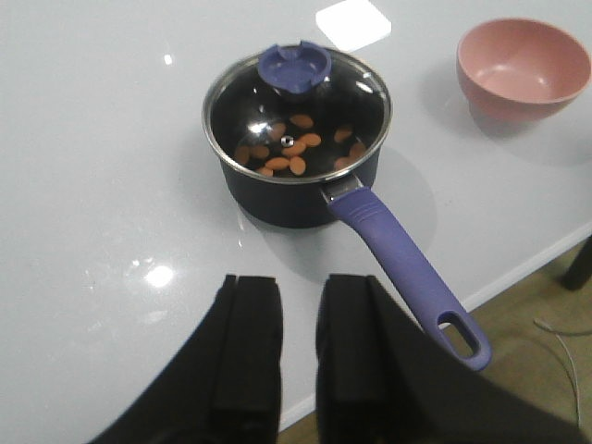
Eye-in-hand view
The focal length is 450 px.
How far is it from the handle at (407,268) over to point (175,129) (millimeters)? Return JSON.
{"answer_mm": 337}

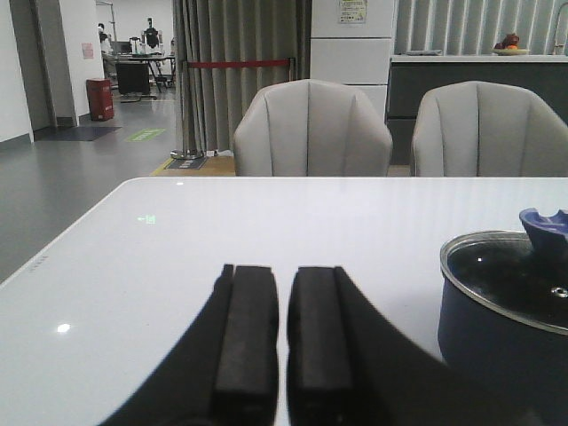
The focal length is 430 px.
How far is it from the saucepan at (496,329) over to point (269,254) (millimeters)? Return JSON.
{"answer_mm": 324}

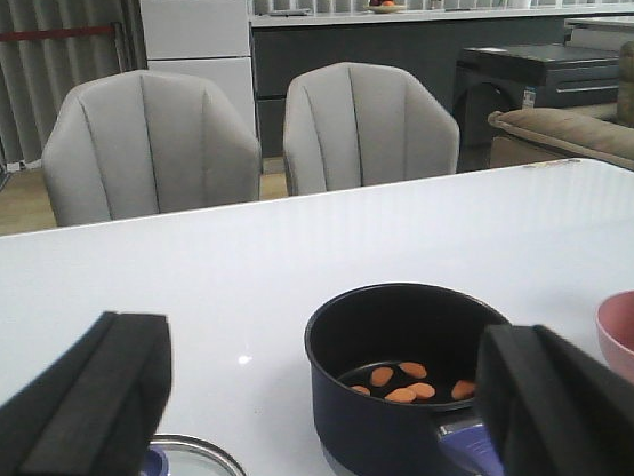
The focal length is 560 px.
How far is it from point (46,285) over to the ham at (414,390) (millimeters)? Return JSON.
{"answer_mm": 487}

